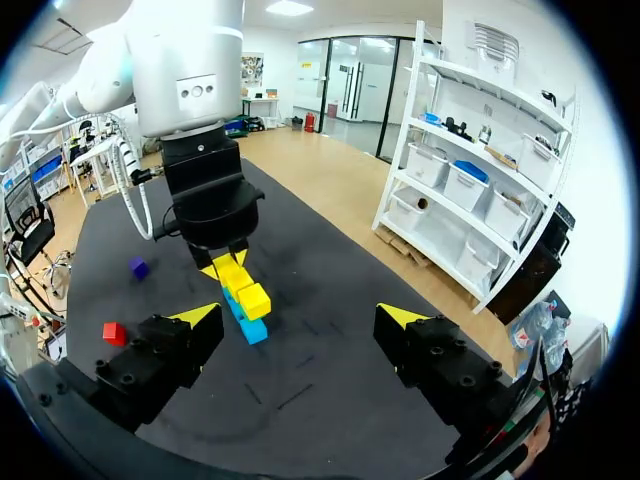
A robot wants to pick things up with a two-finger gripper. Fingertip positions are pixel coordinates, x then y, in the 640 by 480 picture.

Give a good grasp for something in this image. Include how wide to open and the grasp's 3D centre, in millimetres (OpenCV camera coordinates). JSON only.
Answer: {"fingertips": [[131, 277], [150, 263]], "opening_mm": 55, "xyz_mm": [-334, 76, 326]}

